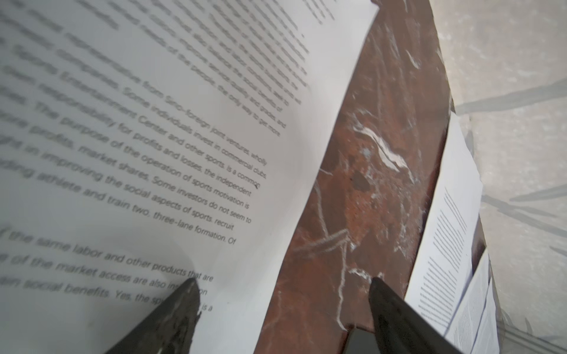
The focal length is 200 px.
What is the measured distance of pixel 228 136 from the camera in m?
0.10

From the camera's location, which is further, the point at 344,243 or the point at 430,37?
the point at 430,37

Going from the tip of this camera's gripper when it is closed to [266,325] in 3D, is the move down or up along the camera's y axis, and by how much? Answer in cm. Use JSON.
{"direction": "down", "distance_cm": 3.4}

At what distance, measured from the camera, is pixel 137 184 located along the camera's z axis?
82 millimetres

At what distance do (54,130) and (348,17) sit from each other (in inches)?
7.36

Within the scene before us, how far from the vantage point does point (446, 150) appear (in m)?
0.28

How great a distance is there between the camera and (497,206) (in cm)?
40.9

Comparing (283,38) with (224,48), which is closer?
(224,48)

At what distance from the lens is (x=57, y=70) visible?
68mm

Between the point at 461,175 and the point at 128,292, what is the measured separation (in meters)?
0.43

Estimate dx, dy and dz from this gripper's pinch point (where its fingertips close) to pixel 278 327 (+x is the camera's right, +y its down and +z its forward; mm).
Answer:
(-2, 39, 32)

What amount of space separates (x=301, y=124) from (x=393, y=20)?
0.527ft

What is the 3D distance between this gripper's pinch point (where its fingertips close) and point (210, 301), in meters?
0.04

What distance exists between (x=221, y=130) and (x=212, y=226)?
1.79 inches

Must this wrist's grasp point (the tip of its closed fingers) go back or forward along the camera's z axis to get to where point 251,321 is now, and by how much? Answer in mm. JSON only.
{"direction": "forward", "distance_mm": 20}

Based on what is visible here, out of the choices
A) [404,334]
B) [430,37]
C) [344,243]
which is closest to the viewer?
[404,334]

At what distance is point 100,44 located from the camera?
0.07m

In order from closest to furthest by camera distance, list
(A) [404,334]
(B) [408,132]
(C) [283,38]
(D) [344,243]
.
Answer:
1. (A) [404,334]
2. (C) [283,38]
3. (D) [344,243]
4. (B) [408,132]

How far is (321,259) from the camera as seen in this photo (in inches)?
5.74

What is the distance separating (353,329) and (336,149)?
144 mm

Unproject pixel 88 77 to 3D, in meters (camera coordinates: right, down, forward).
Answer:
(-0.071, -0.034, 0.073)

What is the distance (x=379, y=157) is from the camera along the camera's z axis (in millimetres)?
187

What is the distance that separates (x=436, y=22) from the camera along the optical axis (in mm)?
278

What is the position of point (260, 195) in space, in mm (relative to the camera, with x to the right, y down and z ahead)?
(-13, 11, 115)

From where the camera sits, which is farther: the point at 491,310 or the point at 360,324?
the point at 491,310

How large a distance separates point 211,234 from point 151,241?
0.083 feet

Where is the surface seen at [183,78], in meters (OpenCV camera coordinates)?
(-0.045, -0.041, 0.091)
